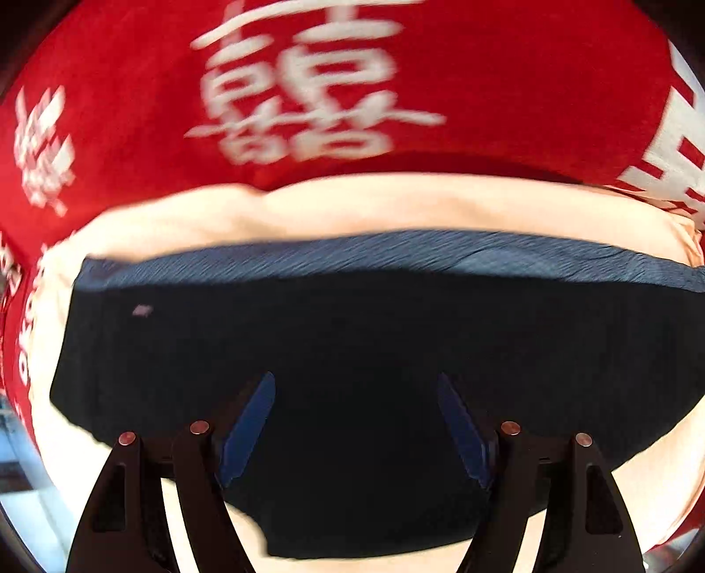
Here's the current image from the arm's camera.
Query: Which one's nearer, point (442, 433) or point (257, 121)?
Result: Point (442, 433).
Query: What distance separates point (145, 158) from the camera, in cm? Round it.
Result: ~18 cm.
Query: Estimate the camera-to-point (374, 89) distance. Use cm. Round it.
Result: ~13 cm.
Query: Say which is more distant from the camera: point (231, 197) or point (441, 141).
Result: Point (231, 197).
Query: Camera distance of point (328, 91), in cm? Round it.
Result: ~14 cm.
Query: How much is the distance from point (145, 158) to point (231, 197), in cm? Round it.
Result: ~12 cm.
